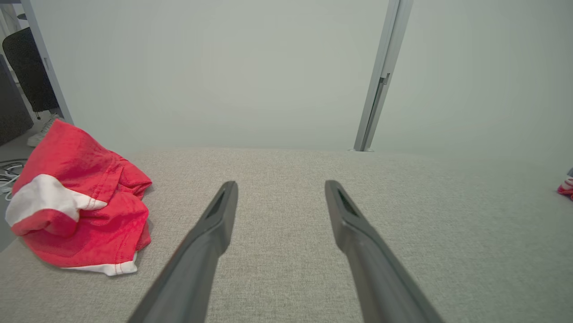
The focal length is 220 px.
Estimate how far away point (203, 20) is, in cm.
58.2
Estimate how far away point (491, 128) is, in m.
0.791
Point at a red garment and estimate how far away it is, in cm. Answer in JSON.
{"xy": [76, 212], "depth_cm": 20.9}
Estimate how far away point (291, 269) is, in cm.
22.5
